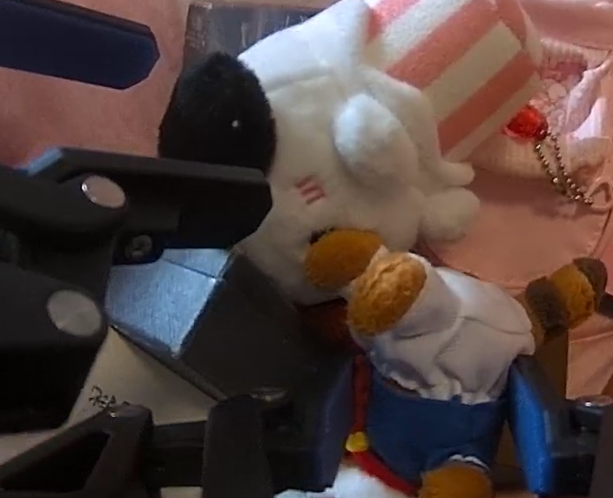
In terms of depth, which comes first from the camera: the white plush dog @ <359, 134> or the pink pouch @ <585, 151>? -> white plush dog
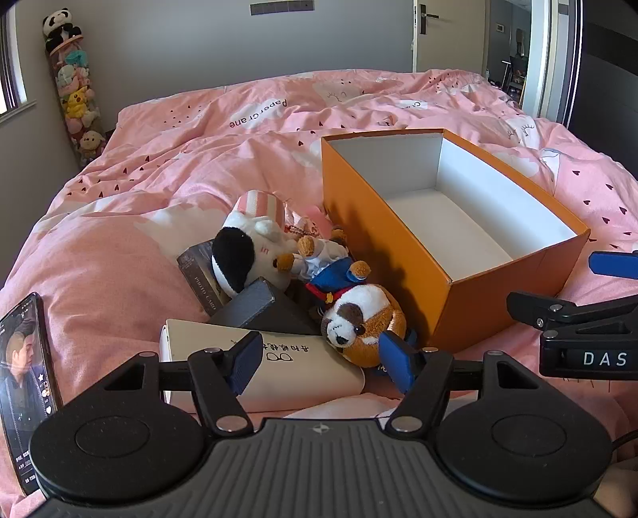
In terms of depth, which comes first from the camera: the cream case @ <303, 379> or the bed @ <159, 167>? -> cream case
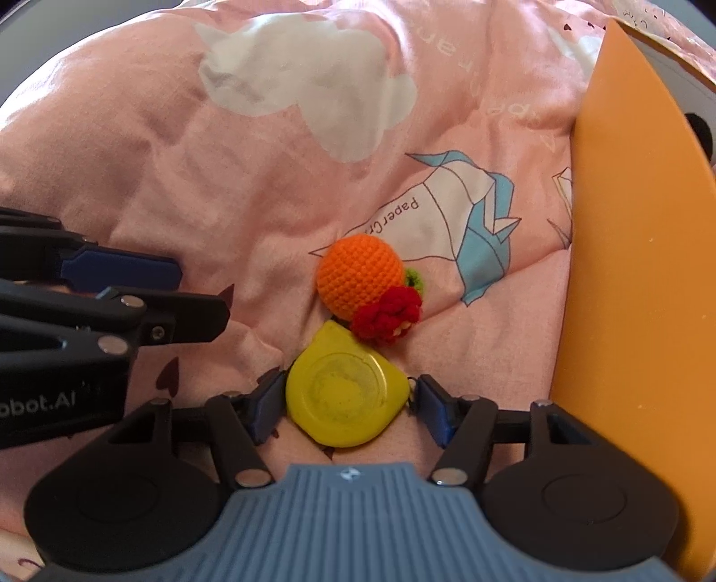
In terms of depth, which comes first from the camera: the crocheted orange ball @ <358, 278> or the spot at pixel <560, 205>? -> crocheted orange ball @ <358, 278>
